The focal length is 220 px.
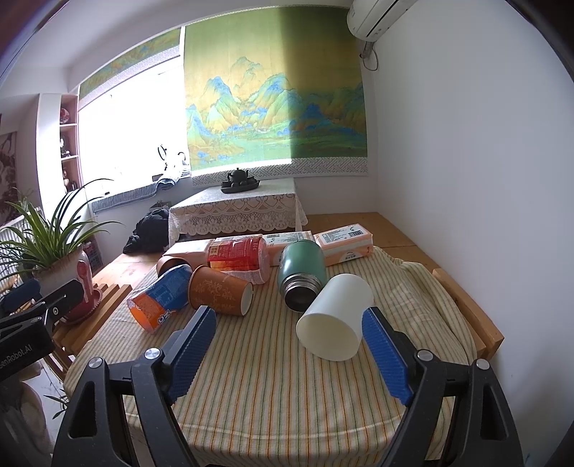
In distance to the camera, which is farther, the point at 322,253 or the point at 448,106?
the point at 448,106

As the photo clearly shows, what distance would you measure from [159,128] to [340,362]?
112.83 inches

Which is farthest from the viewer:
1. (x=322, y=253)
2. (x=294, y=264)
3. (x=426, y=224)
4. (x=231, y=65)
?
(x=231, y=65)

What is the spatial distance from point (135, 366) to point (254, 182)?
1359mm

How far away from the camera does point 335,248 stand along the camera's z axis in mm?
431

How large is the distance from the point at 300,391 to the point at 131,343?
0.873ft

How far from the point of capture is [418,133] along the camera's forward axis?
3.155 ft

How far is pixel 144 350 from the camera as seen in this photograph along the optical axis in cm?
25.3

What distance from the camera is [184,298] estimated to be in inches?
13.05

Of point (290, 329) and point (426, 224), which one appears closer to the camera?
point (290, 329)

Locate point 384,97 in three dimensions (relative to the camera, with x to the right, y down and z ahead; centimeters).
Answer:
(70.9, -110.7, 123.3)

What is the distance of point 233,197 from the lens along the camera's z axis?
1.15 metres

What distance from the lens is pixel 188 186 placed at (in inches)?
67.53

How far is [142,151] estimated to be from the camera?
213.9 cm

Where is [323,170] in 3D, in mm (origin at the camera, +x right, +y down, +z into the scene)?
(289, -629, 1686)

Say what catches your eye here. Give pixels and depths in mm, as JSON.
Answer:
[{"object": "white cup", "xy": [334, 315], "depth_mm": 215}]

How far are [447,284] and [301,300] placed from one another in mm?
330

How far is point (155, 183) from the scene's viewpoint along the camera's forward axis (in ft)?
5.49
